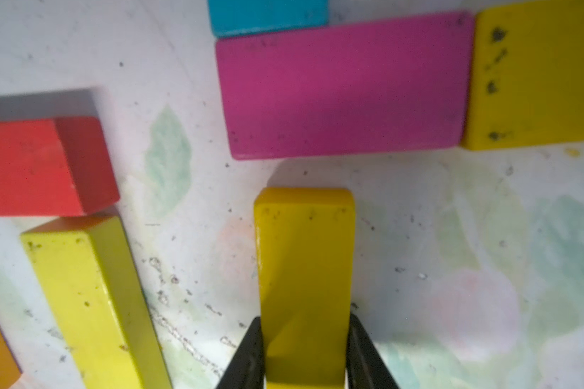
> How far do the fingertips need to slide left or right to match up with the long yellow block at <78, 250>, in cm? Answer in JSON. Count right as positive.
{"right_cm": -7.7}
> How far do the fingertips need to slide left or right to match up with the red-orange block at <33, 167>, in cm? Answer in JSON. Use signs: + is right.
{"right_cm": -8.3}
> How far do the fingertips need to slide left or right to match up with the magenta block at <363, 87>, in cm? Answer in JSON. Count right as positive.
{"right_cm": 1.6}
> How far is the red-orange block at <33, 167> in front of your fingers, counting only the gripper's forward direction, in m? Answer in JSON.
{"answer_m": 0.006}
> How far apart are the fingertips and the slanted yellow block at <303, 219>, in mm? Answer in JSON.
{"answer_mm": 50}
